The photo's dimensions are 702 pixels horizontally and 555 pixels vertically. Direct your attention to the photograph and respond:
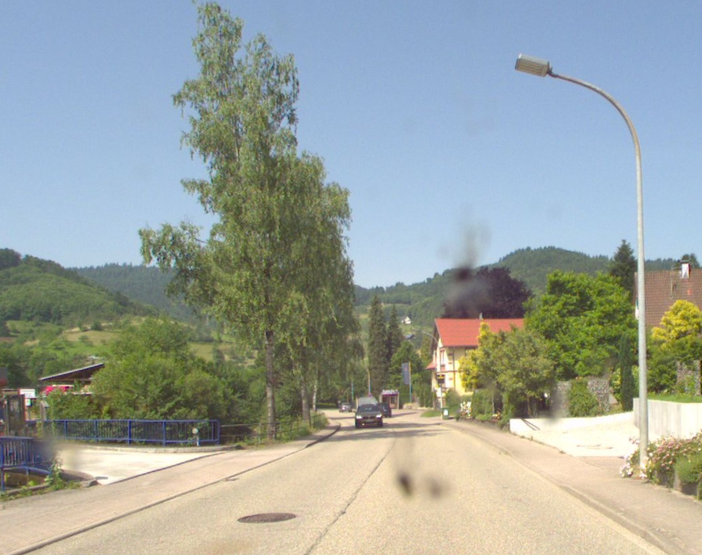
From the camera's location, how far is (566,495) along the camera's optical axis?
9.99 meters

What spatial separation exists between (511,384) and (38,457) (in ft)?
63.0

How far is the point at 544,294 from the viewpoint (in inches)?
1538

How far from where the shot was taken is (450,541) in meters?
6.79

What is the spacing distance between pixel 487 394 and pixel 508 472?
24.2 meters

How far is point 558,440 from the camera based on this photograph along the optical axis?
2137 centimetres

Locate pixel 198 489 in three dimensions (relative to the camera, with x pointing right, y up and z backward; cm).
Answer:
(-300, -417, -1294)

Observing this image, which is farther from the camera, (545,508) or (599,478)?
(599,478)

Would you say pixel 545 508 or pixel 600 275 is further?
pixel 600 275

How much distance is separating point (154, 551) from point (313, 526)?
1969mm

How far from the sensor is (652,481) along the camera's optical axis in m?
10.0

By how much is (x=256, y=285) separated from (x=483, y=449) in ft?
39.4

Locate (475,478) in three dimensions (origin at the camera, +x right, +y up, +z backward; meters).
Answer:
(2.56, -4.00, -12.70)

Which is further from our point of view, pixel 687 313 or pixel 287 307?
pixel 687 313

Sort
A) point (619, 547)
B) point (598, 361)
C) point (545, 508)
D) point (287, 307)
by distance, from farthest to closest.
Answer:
point (598, 361) → point (287, 307) → point (545, 508) → point (619, 547)

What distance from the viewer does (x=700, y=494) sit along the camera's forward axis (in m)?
8.21

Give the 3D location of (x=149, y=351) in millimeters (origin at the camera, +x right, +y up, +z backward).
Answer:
(-12111, -4626, -41647)

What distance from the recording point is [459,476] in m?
13.1

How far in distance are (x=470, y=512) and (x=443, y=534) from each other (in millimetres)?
1592

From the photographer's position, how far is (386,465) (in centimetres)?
1574

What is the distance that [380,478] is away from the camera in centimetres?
1302

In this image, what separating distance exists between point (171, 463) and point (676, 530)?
624 inches

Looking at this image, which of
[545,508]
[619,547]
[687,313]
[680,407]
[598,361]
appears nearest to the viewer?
[619,547]
